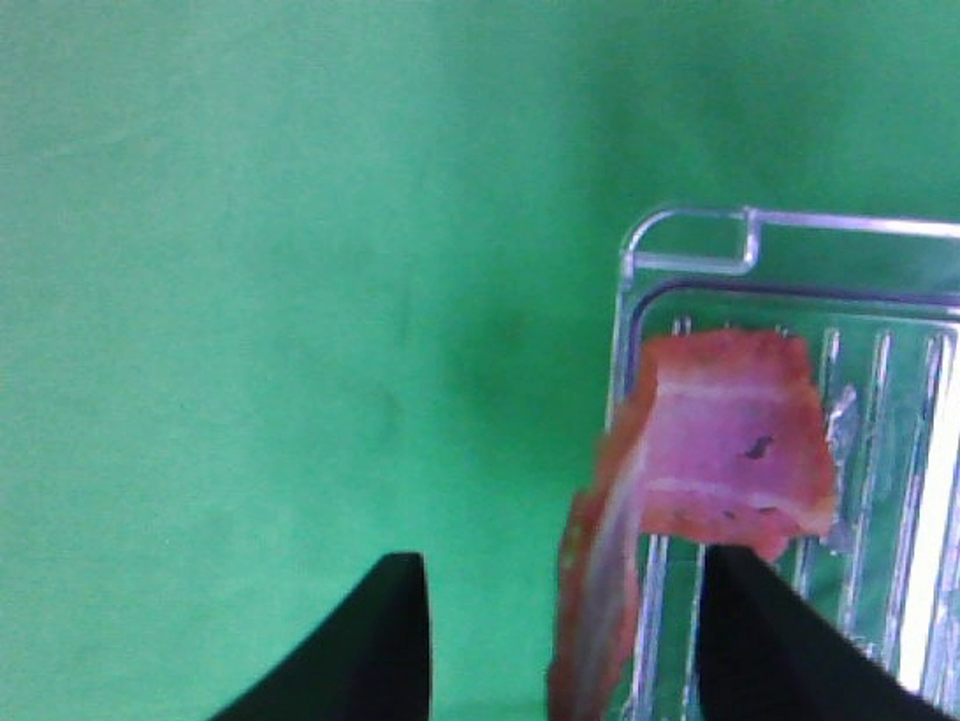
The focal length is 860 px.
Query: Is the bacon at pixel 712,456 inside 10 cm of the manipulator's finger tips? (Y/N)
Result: Y
